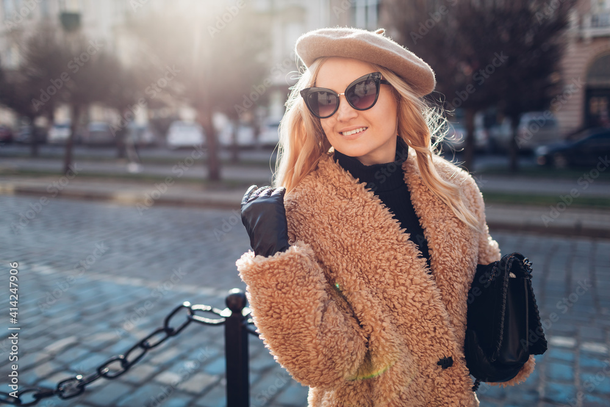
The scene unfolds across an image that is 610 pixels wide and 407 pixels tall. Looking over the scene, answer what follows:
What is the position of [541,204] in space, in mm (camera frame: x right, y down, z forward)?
(4515, 12, 8648)

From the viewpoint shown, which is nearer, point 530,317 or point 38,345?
point 530,317

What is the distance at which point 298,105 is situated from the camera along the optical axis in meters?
1.68

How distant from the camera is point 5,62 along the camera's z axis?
71.4 feet

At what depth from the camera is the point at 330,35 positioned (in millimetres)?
1490

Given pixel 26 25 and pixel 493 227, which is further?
pixel 26 25

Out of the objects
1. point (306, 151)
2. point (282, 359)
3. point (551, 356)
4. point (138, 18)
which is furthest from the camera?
point (138, 18)

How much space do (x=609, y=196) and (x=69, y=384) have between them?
10.6 m

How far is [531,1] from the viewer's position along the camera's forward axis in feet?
34.0

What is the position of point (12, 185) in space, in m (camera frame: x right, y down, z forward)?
(-8.08, -0.49, 12.50)

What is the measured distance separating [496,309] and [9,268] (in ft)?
19.5

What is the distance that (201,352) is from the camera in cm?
355

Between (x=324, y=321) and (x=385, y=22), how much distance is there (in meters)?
12.2

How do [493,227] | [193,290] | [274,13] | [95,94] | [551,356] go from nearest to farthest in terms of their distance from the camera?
[551,356], [193,290], [493,227], [95,94], [274,13]

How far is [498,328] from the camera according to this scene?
144cm

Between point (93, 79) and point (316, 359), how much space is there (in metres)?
18.5

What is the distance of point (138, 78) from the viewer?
51.1ft

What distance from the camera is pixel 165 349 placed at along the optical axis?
3.61m

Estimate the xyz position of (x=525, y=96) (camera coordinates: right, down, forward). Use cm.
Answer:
(609, -297, 1251)

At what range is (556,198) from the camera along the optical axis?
9.20 m

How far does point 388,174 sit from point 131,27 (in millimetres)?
13780

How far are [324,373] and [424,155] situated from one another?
35.2 inches

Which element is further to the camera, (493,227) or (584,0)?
(584,0)
